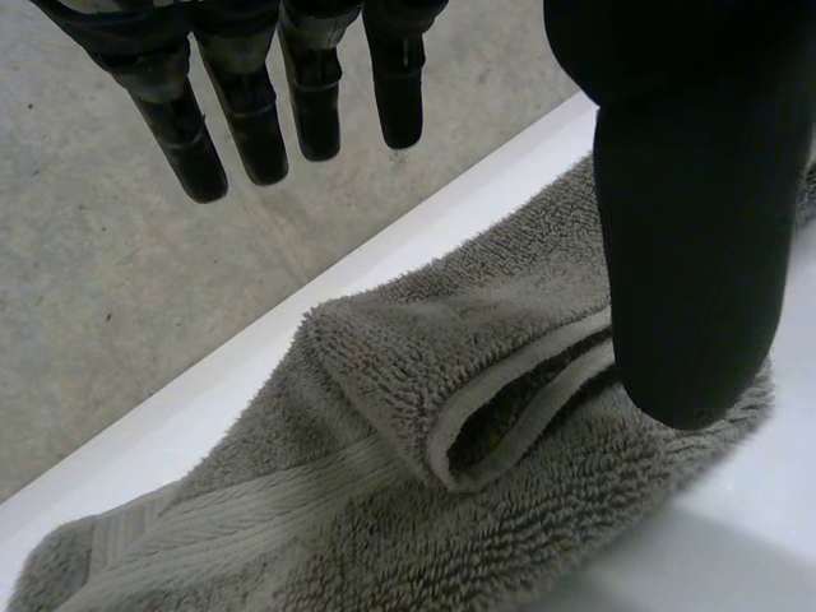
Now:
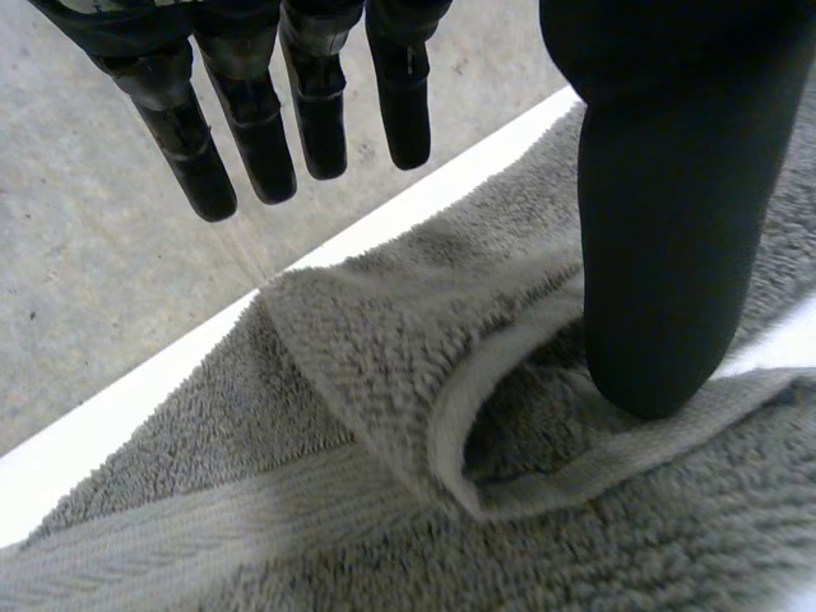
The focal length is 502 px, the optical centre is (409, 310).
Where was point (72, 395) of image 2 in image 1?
[143, 388]
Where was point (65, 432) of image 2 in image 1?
[144, 419]
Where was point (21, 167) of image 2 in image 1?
[97, 186]
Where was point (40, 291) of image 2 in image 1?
[114, 295]
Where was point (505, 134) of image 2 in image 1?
[527, 138]
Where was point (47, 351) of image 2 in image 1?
[121, 348]
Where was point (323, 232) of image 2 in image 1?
[359, 235]
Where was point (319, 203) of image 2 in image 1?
[356, 208]
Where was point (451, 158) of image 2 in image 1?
[477, 162]
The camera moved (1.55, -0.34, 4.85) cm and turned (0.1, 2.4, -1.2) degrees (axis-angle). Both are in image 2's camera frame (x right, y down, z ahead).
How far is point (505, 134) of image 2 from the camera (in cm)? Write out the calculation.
In image 1: (527, 138)
Lens distortion: small
With the camera's turn undone = (527, 138) rotated by (-0.1, -2.4, 1.2) degrees = (508, 143)
Disparity in y = 143 − 134 = 9 px, too small to triangulate
Depth by eye ≈ 69.5 cm
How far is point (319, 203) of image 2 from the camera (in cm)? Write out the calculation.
In image 1: (356, 208)
Lens distortion: small
With the camera's turn undone = (356, 208) rotated by (-0.1, -2.4, 1.2) degrees = (337, 207)
Disparity in x = 337 − 319 = 18 px
Pixels from centre = 337 − 409 = -72 px
Depth = (focal length × move right − pixels from centre × move ahead) / disparity = (502 × 1.55 − (-72) × 4.85) / 18 = (778.1 − (-349.2)) / 18 = 1127.3 / 18 = 62.6 cm
